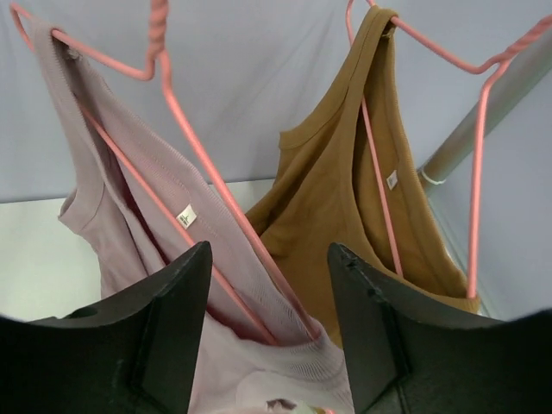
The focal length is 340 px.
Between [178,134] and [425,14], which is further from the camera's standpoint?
[178,134]

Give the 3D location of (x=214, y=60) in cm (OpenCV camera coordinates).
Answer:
(-7.5, -17.7, 39.7)

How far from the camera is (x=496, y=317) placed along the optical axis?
0.61 meters

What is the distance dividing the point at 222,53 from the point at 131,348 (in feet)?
1.28

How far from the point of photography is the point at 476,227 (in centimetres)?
19.3

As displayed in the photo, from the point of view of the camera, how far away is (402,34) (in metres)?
0.43

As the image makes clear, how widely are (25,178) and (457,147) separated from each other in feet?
1.81

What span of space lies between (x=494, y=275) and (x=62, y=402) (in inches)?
29.27

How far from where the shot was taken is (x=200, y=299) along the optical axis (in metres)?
0.13

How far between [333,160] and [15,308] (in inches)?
17.84

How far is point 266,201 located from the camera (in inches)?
19.41

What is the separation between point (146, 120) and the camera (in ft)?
1.47

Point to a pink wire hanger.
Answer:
(199, 147)

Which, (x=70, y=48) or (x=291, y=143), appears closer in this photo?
(x=70, y=48)

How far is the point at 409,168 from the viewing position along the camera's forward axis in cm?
25.8

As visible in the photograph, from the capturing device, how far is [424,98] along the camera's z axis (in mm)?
554

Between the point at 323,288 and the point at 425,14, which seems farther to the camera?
the point at 425,14

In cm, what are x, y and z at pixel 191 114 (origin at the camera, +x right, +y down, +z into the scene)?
(-11.8, -13.1, 45.9)
